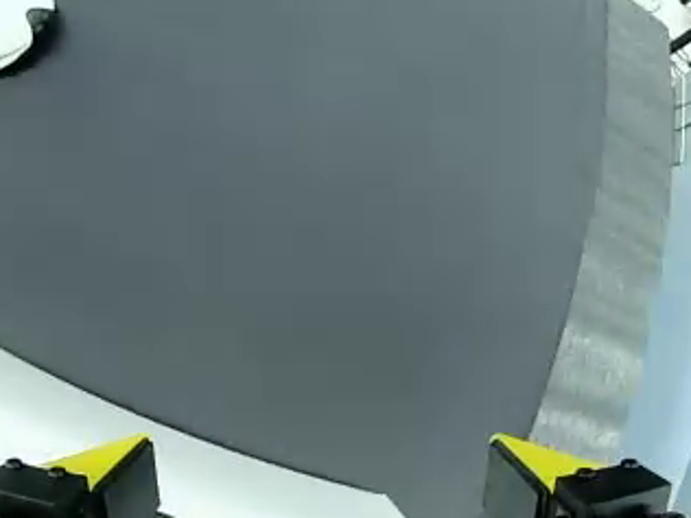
point (256, 158) range from camera (centimeters)	35.8
point (611, 36) camera range (centimeters)	45.9
point (289, 484)/point (226, 245) closer to camera	point (289, 484)
viewer distance to point (563, 154) (centimeters)	41.7
3D dist point (563, 154) to point (611, 36) (centimeters)	21.4
point (151, 110) depth (from camera) (centimeters)	34.7
point (14, 245) depth (centimeters)	31.2
